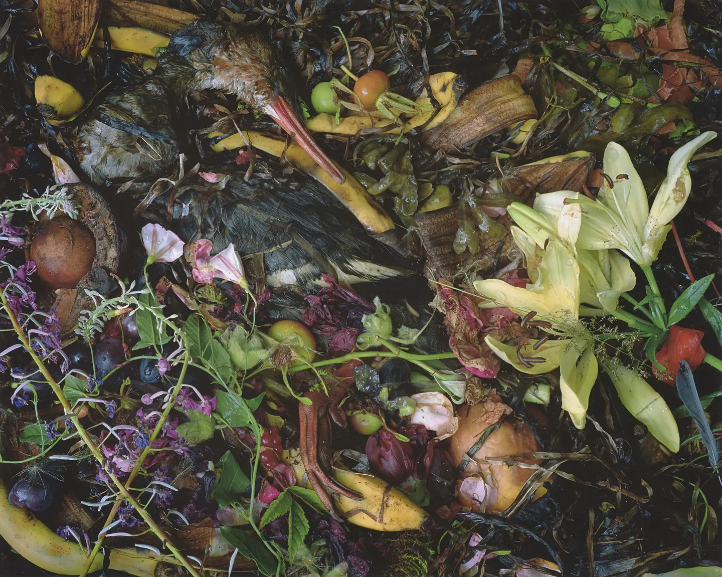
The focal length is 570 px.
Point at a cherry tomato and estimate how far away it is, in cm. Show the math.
Location: (295, 337)
Edges: (273, 324), (315, 350)
Size in pixels = sqrt((315 - 273)^2 + (350 - 324)^2) = 49 px
Real size: about 3.4 cm
Depth = focal length * real size / size in pixels = 570 * 3.4 / 49 = 39.6 cm
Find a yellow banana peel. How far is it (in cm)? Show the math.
Location: (317, 173)
Edges: (211, 134), (393, 226)
Size in pixels = sqrt((393 - 211)^2 + (226 - 134)^2) = 204 px
Real size: about 14.7 cm
Depth = focal length * real size / size in pixels = 570 * 14.7 / 204 = 41.1 cm
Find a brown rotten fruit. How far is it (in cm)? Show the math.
Location: (491, 447)
Edges: (491, 396), (492, 511)
Size in pixels = sqrt((492 - 491)^2 + (511 - 396)^2) = 115 px
Real size: about 7.9 cm
Depth = focal length * real size / size in pixels = 570 * 7.9 / 115 = 39.2 cm
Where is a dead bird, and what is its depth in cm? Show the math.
Location: (177, 73)
Edges: (73, 147), (286, 66)
Size in pixels = sqrt((286 - 73)^2 + (147 - 66)^2) = 228 px
Real size: about 15.5 cm
Depth = focal length * real size / size in pixels = 570 * 15.5 / 228 = 38.8 cm
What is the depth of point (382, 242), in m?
0.413
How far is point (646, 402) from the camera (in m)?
0.372
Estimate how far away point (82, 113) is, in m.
0.385
